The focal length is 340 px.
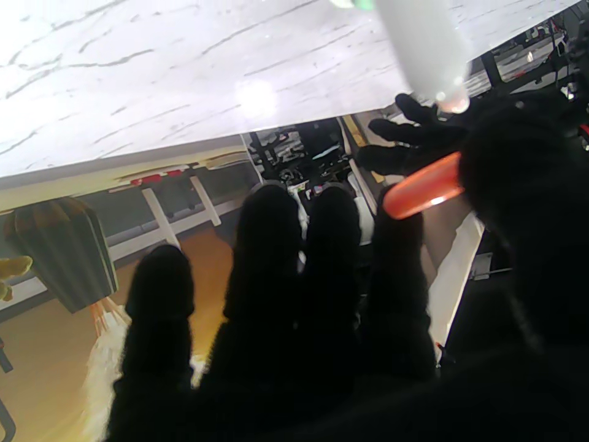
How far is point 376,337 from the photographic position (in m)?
0.105

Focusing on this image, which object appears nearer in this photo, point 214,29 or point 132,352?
point 132,352

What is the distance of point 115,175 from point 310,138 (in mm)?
2219

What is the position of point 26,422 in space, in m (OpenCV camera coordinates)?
(-0.391, 0.296, 0.514)

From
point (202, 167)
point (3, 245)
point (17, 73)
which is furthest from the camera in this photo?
point (202, 167)

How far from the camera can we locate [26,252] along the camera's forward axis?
553mm

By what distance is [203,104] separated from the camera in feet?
1.065

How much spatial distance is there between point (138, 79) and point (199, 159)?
60.7 centimetres

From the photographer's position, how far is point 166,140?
0.380 metres

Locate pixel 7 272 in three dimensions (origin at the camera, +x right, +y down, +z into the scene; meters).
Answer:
(-0.428, 0.077, 0.532)

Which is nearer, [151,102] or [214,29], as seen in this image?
[214,29]

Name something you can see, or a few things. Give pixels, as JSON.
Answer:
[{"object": "blurred white rod", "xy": [426, 52]}, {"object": "ring", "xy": [422, 186]}]

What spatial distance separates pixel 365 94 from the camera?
0.541 meters

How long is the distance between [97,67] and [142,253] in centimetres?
52.4

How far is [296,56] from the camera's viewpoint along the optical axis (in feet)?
1.024

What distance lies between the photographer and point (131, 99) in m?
0.266

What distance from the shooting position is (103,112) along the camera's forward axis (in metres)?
0.268

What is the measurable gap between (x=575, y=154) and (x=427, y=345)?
68 mm
